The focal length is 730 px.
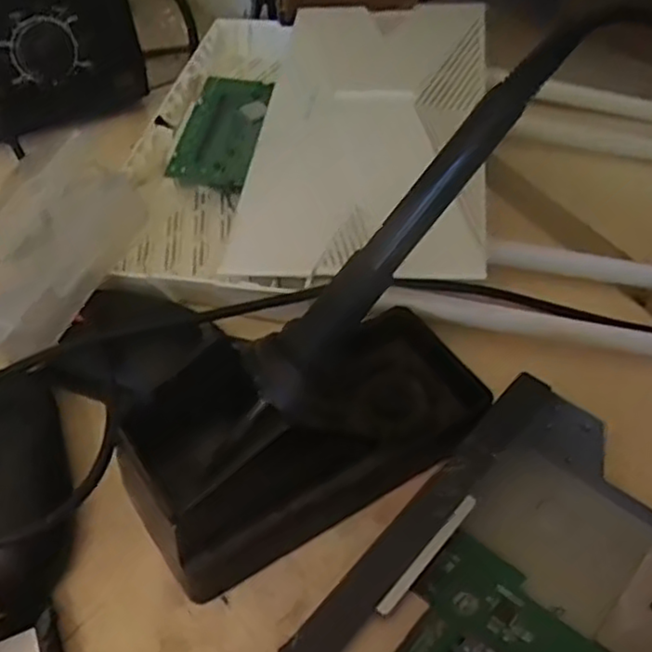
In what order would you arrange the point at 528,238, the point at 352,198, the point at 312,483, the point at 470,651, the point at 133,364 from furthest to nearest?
the point at 528,238 → the point at 352,198 → the point at 133,364 → the point at 312,483 → the point at 470,651

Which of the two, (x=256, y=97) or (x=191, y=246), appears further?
(x=256, y=97)

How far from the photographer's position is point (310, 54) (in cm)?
45.0

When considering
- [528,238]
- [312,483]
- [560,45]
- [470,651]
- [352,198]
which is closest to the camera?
[560,45]

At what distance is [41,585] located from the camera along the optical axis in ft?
0.897

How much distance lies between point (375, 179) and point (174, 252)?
0.377 ft

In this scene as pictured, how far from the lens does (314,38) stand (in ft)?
1.481

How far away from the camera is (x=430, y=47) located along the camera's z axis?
1.432 feet

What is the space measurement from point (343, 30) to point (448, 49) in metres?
0.065

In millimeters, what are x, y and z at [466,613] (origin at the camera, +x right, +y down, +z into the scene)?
(53, 108, 268)

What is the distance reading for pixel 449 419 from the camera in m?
0.332

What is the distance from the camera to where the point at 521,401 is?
0.308m

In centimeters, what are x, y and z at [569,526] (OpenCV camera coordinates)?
(10.3, 8.5, 30.3)

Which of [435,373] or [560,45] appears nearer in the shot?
[560,45]

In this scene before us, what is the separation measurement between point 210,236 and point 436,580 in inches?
8.76

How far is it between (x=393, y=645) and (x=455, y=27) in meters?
0.358

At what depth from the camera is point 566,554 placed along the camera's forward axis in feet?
0.960

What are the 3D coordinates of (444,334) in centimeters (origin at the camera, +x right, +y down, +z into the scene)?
(5.8, 0.5, 36.1)

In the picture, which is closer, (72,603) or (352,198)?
(72,603)

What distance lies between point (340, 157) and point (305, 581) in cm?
21.9

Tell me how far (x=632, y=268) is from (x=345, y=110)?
175 millimetres

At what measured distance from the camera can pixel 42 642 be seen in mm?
258

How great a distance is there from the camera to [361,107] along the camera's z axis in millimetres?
412
